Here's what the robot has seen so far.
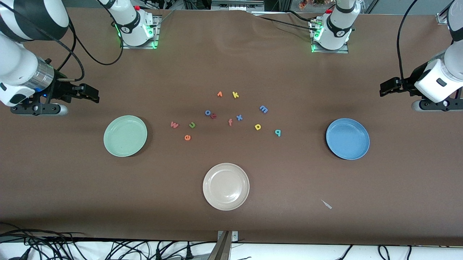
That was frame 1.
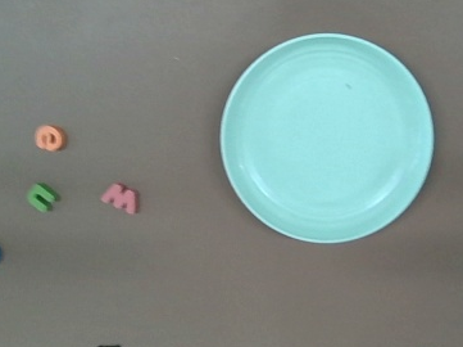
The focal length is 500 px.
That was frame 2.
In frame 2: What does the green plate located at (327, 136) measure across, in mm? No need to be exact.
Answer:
200
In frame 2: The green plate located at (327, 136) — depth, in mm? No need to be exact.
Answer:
485
